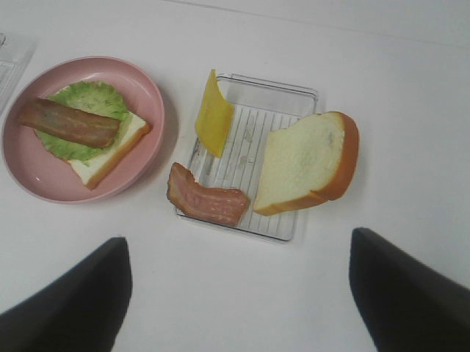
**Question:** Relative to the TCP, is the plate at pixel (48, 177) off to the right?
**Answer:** no

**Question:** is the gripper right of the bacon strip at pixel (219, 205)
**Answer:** yes

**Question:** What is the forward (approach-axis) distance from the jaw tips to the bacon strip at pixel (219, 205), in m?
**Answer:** 0.290 m

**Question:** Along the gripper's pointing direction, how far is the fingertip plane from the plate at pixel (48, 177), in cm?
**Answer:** 32.8 cm

